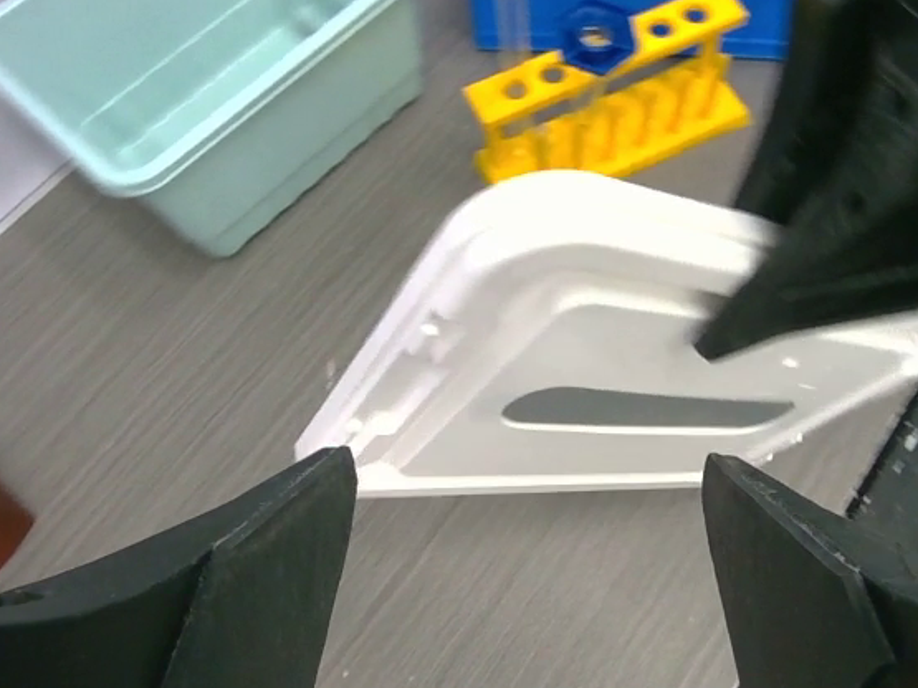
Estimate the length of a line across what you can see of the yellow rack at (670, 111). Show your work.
Real span ≈ 23.3 cm
Edge pixels: (476, 160), (726, 55)
Span in the image = √((726 − 476)² + (160 − 55)²) = 271 px
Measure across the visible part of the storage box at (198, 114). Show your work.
Real span ≈ 27.2 cm
Edge pixels: (23, 114), (392, 114)
Span in the image = 392 − 23 = 369 px
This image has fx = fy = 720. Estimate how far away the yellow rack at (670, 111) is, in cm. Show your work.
Depth = focal length × real span / span in the image = 720 × 23.3 / 271 = 61.9 cm
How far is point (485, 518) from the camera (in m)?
0.520
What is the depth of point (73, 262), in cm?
61.0
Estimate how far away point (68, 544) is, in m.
0.523
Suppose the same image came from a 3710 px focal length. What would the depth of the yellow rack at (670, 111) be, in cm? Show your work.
Depth = focal length × real span / span in the image = 3710 × 23.3 / 271 = 319.0 cm
